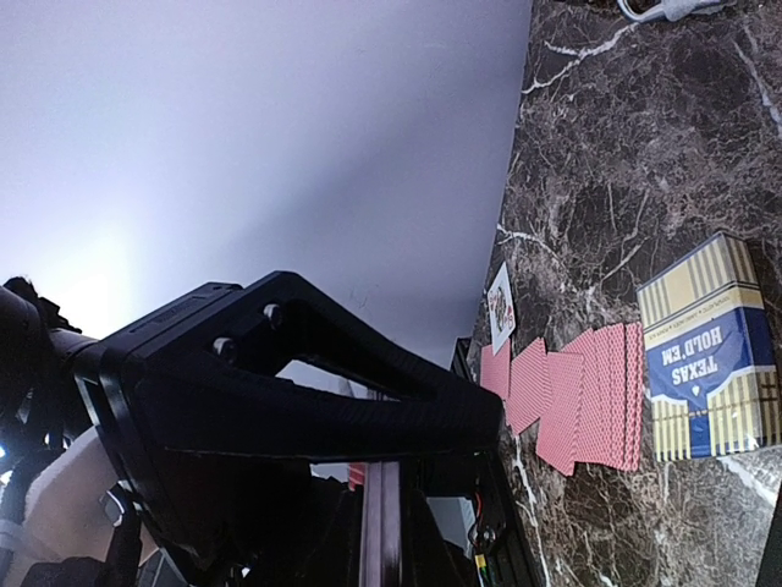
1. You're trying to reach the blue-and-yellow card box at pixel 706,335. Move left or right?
Right
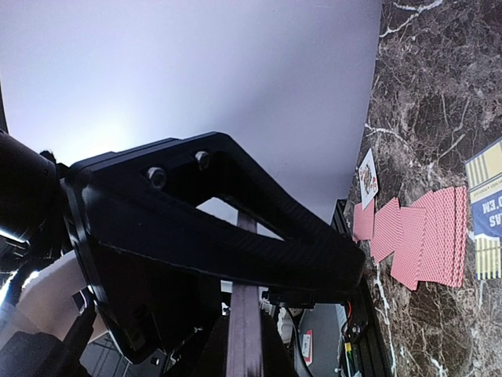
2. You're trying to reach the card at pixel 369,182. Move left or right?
Right
